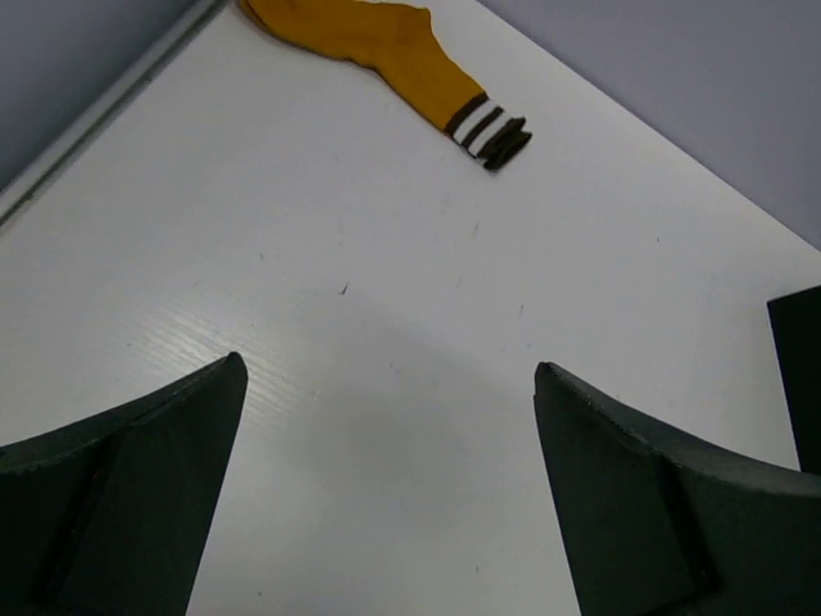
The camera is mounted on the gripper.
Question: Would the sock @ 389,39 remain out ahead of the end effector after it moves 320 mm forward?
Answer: Yes.

